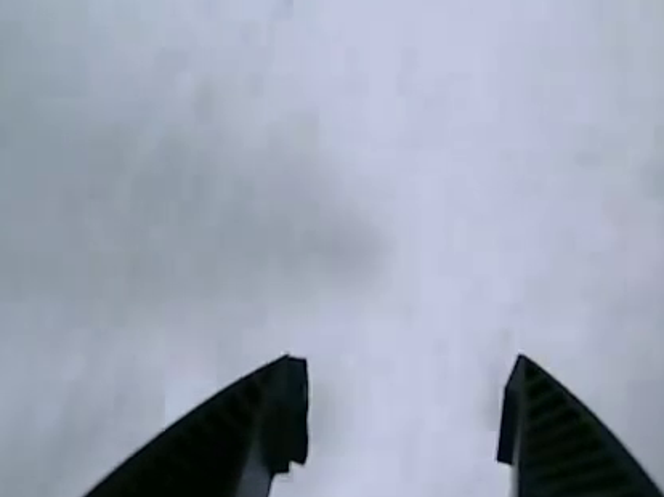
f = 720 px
From the lens, the spot at (61, 400) is about 6.4 inches away.
The camera sees the spot at (595, 361) at a depth of 6.5 inches.
The spot at (363, 364) sits 6.4 inches from the camera.
In camera coordinates, the spot at (119, 417) has a depth of 6.4 inches.
The camera is separated from the spot at (331, 282) by 6.5 inches.
Along the camera's viewing axis, the spot at (273, 119) is 6.6 inches out.
The Euclidean distance from the spot at (595, 361) to the spot at (273, 119) measures 3.6 inches.
Measured point to point, the spot at (61, 400) and the spot at (39, 473) are 0.7 inches apart.
